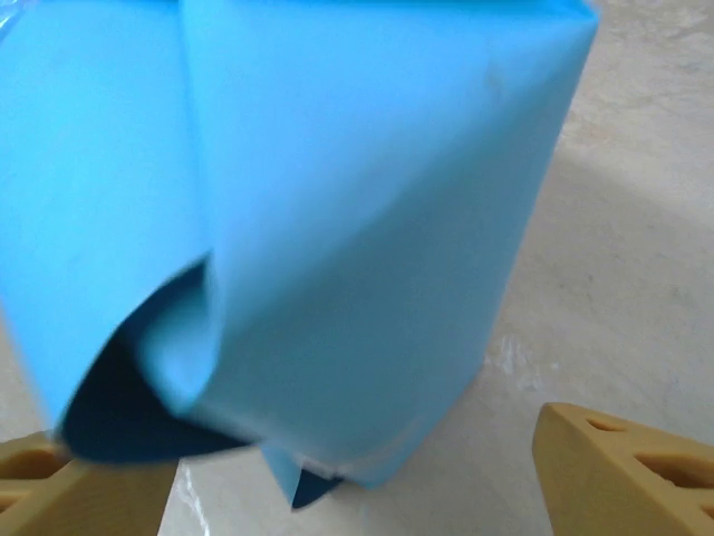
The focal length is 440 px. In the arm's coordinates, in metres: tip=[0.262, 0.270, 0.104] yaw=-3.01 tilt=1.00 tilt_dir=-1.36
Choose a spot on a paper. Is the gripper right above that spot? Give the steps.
Paper: pixel (273, 198)
Going straight down, the gripper lands at: (357, 423)
Error right in the picture ≈ 0.000 m
Error up in the picture ≈ 0.009 m
Picture right, in the arm's axes = (cos(yaw), sin(yaw)) = (cos(-3.01), sin(-3.01)) = (-0.991, -0.131)
Picture up, in the arm's axes = (-sin(yaw), cos(yaw)) = (0.131, -0.991)
Move = error right × picture right + error up × picture up = 0.000 × (-0.991, -0.131) + 0.009 × (0.131, -0.991) = (0.001, -0.009) m
Target = tip + move = (0.262, 0.270) + (0.001, -0.009) = (0.263, 0.261) m
Length of the move = √(0.001² + (-0.009)²) = 0.009 m
Lined up (within 0.02 m)? 0.009 < 0.02, so yes
